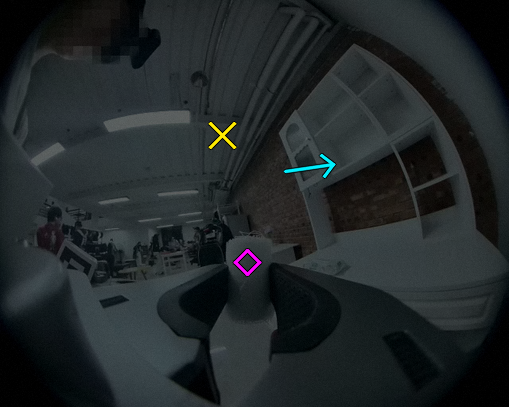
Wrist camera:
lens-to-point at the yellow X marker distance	7.0 ft
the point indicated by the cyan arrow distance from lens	2.5 ft
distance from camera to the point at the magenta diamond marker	0.3 ft
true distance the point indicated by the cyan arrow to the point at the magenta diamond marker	3.2 ft
